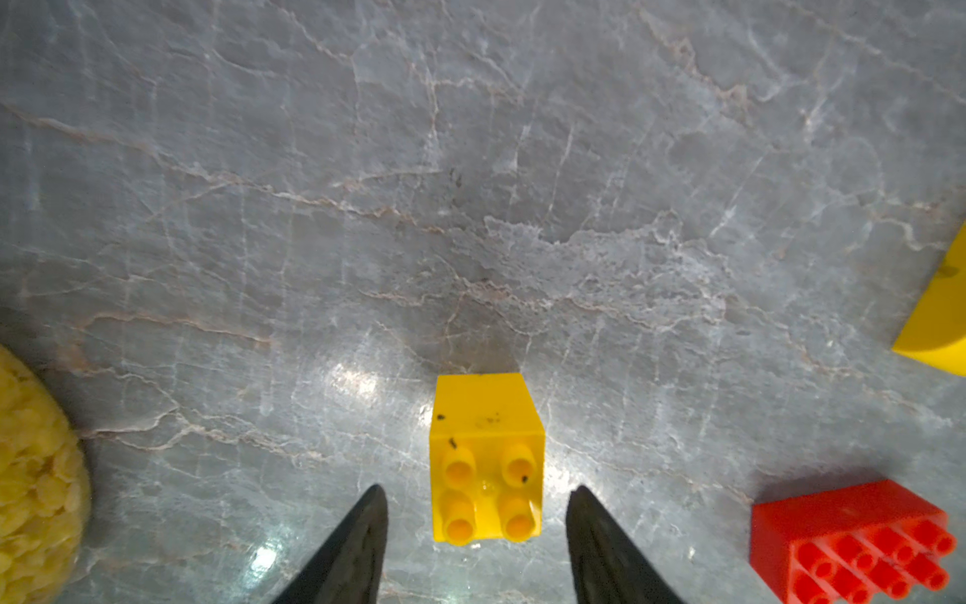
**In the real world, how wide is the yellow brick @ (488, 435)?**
roughly 3.1 cm

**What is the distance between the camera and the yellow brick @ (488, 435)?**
roughly 9.0 cm

